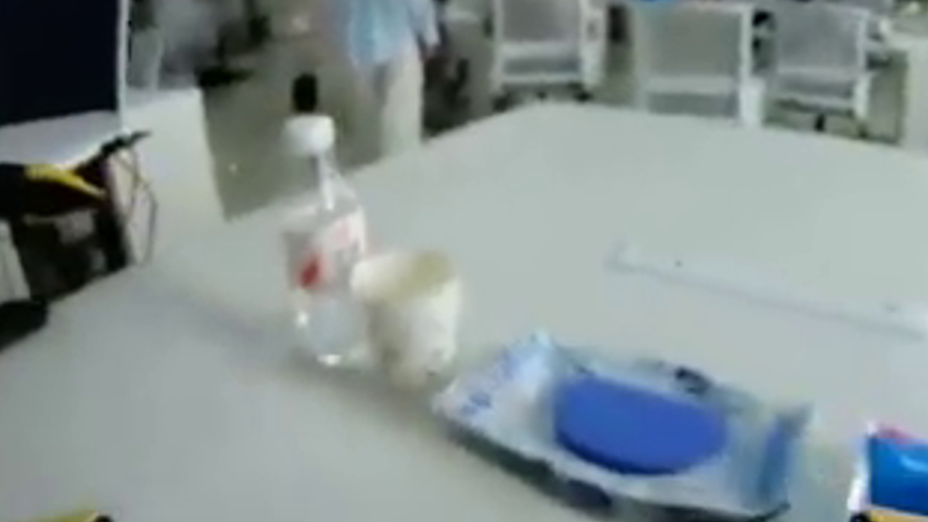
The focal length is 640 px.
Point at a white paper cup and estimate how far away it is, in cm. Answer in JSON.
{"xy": [410, 290], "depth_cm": 40.2}
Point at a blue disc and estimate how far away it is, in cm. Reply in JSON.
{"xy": [628, 431], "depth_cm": 34.5}
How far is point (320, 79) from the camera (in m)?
4.845
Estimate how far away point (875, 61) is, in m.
2.532
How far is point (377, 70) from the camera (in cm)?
271.7
